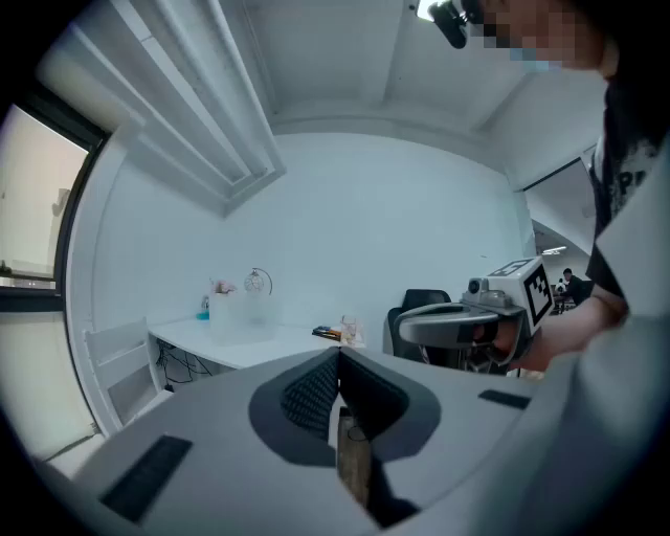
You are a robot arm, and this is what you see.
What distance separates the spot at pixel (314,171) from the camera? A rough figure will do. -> Looks like 1208 millimeters.
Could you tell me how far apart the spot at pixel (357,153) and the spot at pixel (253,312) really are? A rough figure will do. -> Roughly 1522 millimeters in a straight line.
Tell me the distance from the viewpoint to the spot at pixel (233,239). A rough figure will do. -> It's 1168 millimeters away.
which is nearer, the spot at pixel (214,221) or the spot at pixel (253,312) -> The spot at pixel (253,312) is nearer.
